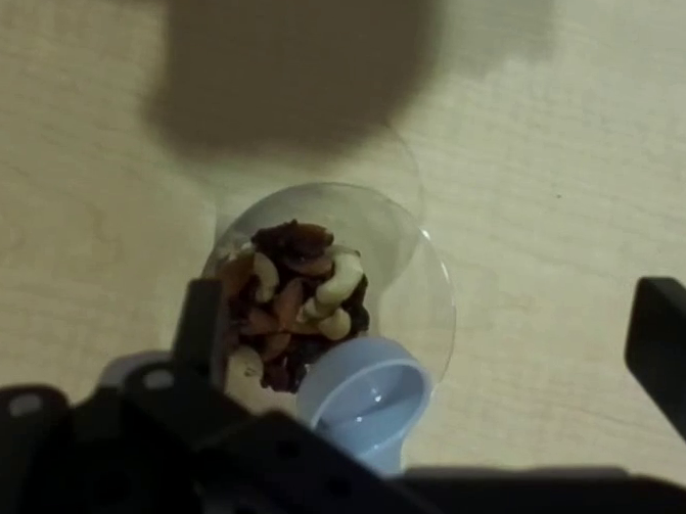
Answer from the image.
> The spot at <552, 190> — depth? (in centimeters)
35.5
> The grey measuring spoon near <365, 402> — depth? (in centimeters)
23.7
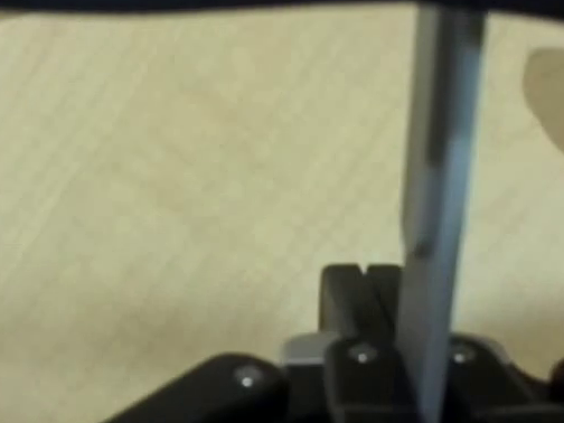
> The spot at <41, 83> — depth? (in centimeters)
30.7
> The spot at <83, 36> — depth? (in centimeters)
31.5
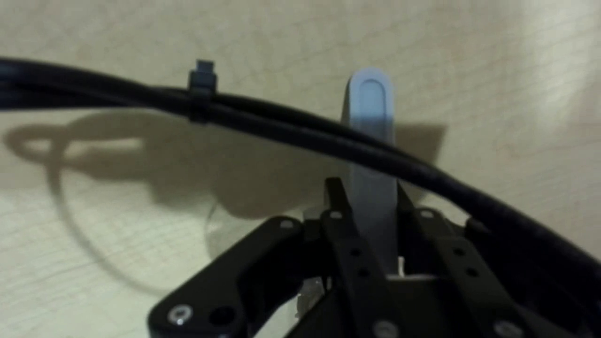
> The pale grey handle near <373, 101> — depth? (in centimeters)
13.7
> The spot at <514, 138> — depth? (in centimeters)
19.1
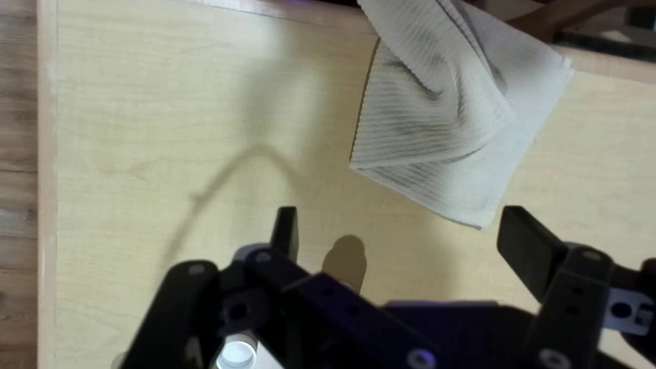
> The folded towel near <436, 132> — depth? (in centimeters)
39.9
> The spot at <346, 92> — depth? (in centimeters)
40.2
